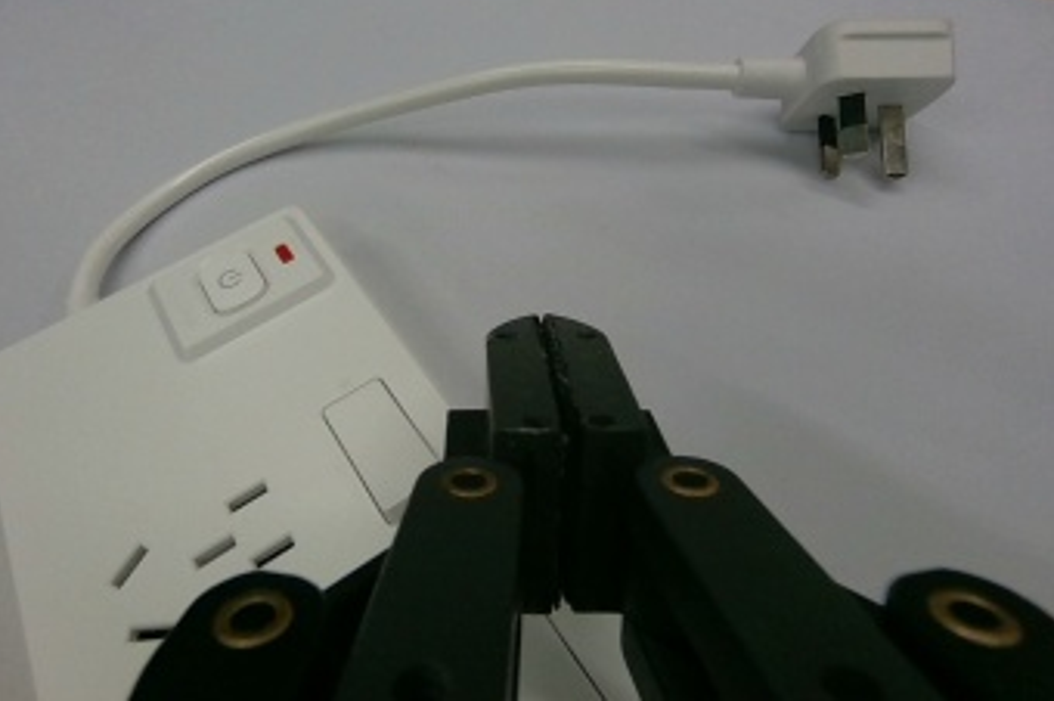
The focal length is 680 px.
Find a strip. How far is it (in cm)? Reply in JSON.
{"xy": [199, 469], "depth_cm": 13.0}
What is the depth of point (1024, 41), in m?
0.220
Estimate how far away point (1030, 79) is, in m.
0.208
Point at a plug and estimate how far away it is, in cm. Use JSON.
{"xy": [863, 82], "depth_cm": 17.3}
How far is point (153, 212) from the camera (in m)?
0.209
